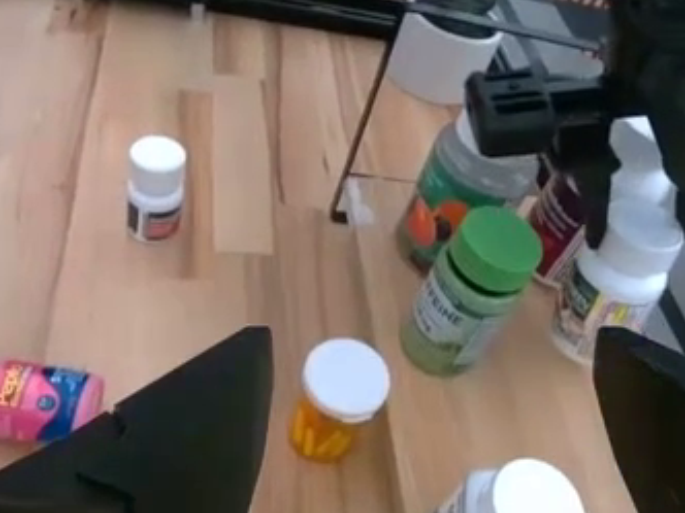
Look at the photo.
To check whether a tray fits between them, you run a ruler from the green bottle @ 487,262 toward the pink bottle @ 23,400. Which way in the picture does it point, left or right?
Left.
With col = int(2 * x / width), which index would the small white bottle @ 157,180 get, column 0 or column 1?
Column 0.
Moving leftward in the image from the green bottle @ 487,262, is the gripper heading toward or away from the pink bottle @ 23,400?
Toward.
